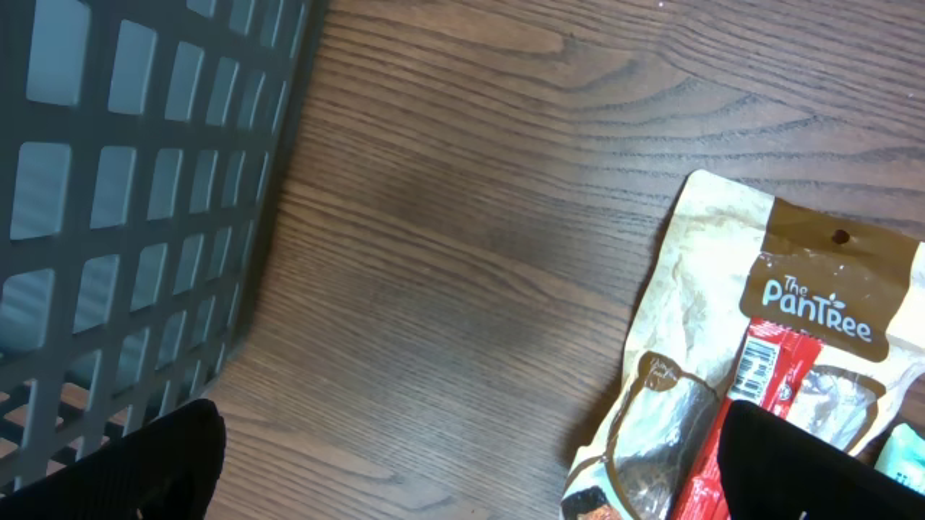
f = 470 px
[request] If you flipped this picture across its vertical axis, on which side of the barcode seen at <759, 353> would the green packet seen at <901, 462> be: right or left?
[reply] left
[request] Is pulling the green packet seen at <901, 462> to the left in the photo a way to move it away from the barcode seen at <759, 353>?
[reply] no
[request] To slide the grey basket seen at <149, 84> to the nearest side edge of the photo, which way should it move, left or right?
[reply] left
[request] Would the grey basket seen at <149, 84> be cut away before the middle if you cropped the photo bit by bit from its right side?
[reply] no
